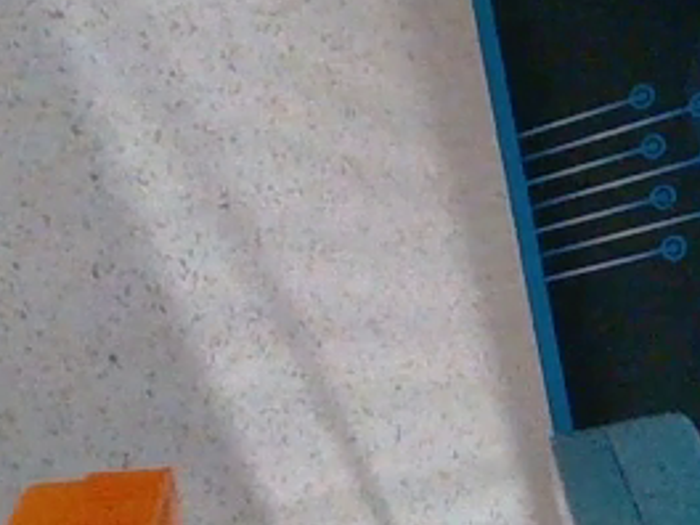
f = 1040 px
The point at column 531, row 497 has a depth from the camera of 63.2 cm.
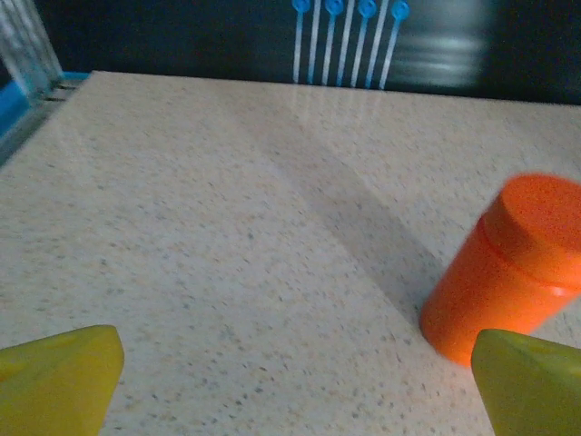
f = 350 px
The point at column 386, row 302 has a depth from the camera of 23.5 cm.
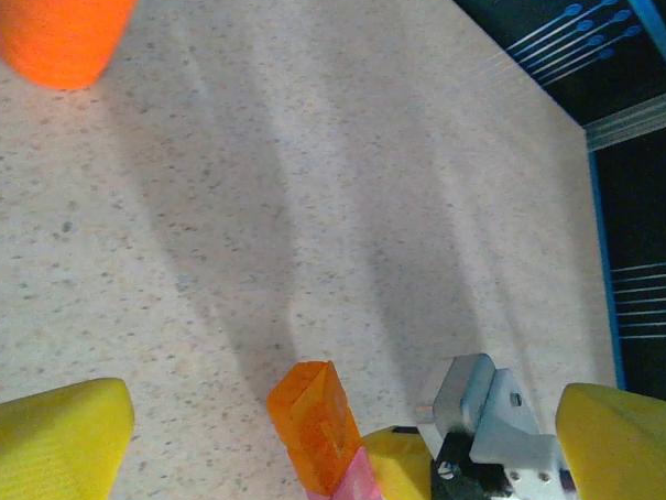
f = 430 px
The point at column 379, row 315 has a depth from the camera of 33.8 cm.
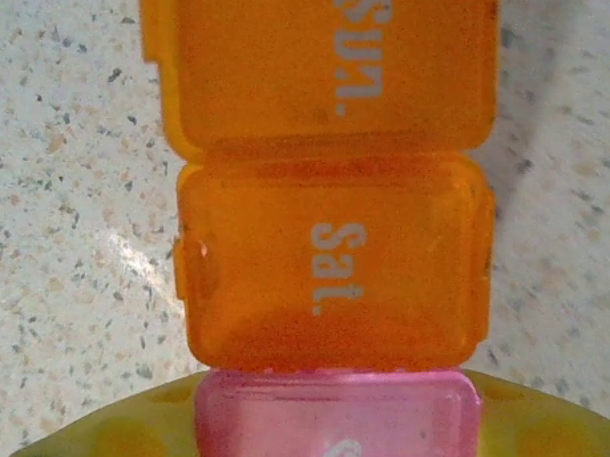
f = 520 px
The point at column 157, row 315 has a depth from the camera of 13.5 cm.
